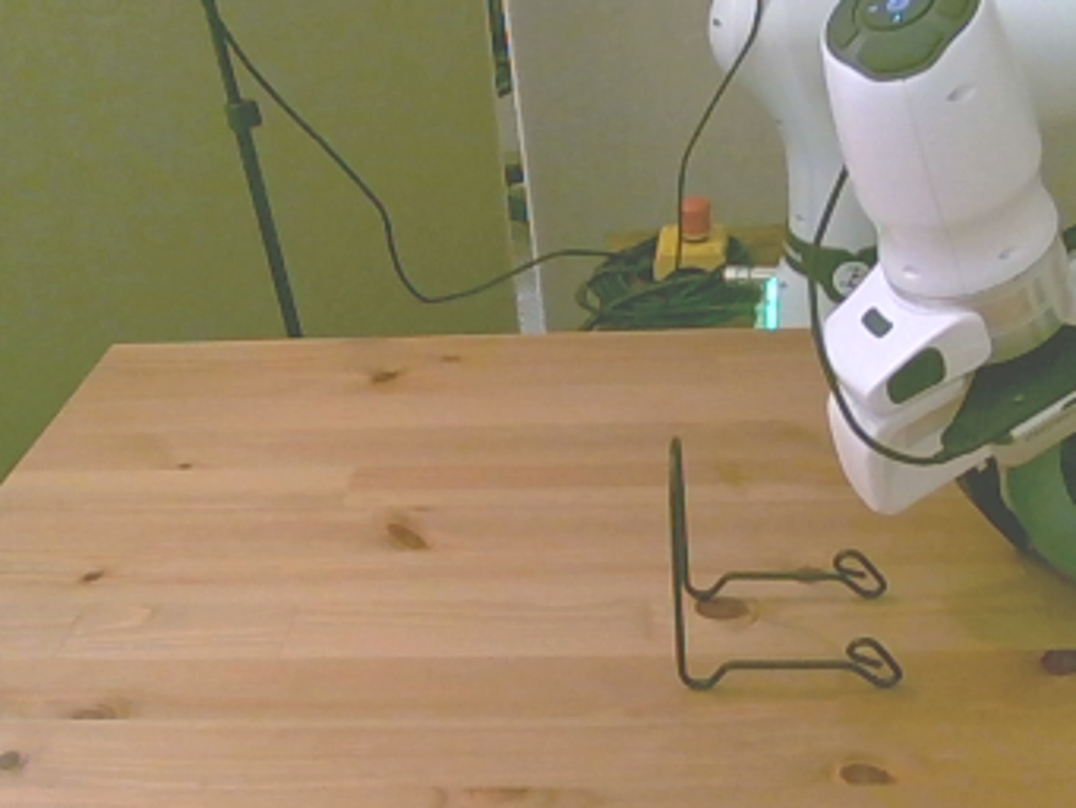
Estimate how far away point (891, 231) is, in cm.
57.0
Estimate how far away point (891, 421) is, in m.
0.61
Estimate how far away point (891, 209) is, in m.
0.56
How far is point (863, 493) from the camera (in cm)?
65.6
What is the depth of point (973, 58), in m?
0.51
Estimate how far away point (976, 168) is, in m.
0.53
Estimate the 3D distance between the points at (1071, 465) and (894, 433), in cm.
15.4
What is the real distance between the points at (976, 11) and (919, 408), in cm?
19.3
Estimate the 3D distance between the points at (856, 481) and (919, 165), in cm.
18.9
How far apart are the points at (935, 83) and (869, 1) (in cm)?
5.5
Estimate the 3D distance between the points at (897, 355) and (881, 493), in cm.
8.5
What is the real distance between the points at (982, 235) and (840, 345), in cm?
9.8
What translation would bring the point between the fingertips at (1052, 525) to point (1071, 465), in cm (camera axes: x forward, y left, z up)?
-1.9, -0.5, 3.7
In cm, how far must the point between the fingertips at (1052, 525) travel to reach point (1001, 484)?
7.3
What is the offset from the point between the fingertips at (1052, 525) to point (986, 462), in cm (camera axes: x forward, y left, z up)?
-6.5, 5.7, 4.0
